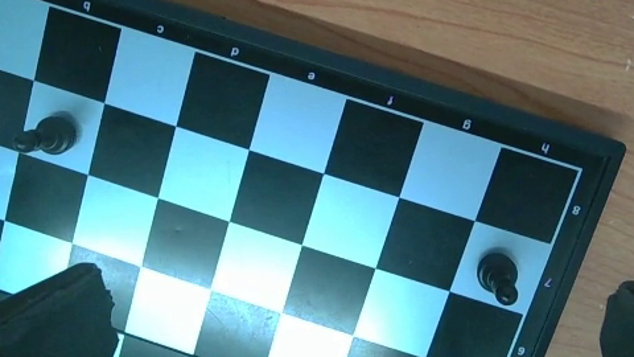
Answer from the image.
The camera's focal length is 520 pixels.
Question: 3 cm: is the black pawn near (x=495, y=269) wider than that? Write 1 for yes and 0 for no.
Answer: 0

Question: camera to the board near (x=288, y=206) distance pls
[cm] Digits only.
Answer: 21.1

